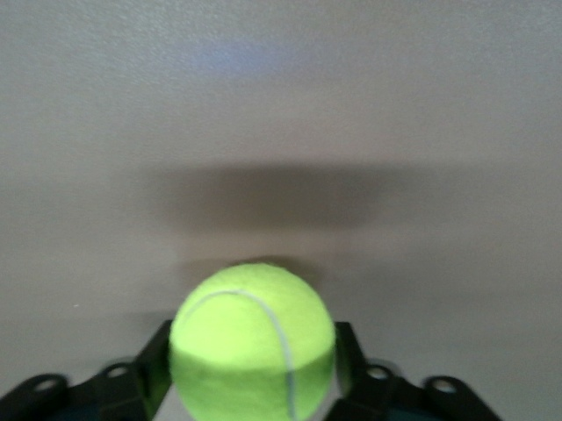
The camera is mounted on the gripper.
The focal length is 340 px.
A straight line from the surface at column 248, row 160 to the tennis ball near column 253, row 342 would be 74 mm long.
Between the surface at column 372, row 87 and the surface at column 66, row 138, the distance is 127 mm.
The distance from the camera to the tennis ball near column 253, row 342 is 109 mm.
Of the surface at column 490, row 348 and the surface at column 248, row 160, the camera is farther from the surface at column 490, row 348.
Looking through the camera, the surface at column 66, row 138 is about 136 mm away.
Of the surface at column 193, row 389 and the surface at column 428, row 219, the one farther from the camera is the surface at column 428, row 219.
